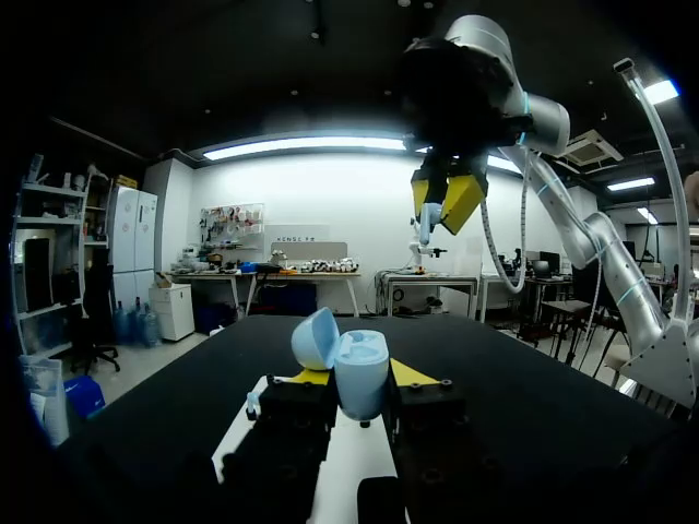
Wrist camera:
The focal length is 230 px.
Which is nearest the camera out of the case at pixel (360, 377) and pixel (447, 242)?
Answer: the case at pixel (360, 377)
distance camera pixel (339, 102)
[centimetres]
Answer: 246.9cm
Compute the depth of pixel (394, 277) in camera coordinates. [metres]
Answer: 2.235m
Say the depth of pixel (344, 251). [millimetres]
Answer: 2990mm
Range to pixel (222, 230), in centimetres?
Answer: 291.5cm
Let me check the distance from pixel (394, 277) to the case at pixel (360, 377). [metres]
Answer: 2.169m
